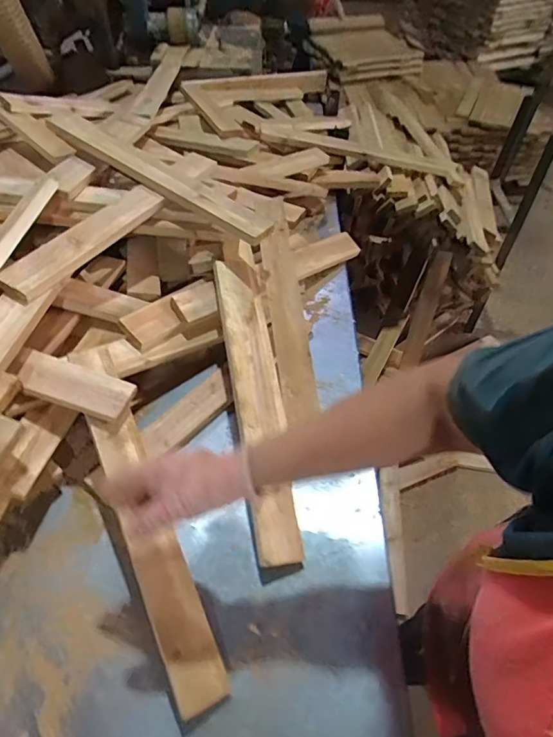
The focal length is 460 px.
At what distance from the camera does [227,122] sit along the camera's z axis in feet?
4.551

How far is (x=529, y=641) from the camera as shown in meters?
0.252

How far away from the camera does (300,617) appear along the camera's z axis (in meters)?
0.604

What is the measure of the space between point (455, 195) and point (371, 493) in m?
1.178

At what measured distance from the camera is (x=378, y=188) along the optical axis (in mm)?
1375

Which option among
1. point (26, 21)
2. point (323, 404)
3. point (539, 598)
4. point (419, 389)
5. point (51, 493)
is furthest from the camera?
point (26, 21)

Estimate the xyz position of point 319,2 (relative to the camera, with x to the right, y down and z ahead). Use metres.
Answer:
(0.208, -1.754, 2.227)

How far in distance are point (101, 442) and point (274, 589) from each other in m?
0.313

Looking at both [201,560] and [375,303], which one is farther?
[375,303]

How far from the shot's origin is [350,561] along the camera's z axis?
0.652 meters

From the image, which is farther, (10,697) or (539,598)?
(10,697)

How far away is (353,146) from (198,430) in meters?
1.115

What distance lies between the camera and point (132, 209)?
0.901 metres

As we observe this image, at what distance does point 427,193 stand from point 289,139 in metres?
0.457

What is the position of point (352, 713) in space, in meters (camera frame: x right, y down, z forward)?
(0.087, 0.396, 0.533)

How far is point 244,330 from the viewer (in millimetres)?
802

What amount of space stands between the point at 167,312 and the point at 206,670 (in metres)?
0.551

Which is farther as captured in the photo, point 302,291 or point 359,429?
point 302,291

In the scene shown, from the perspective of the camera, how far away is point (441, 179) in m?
1.499

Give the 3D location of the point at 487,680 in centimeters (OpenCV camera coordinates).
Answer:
(12.6, 18.5, 27.6)

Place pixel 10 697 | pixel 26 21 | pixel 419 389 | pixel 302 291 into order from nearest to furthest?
1. pixel 419 389
2. pixel 10 697
3. pixel 302 291
4. pixel 26 21

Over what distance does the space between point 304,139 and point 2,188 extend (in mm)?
887

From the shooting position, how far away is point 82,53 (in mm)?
2043
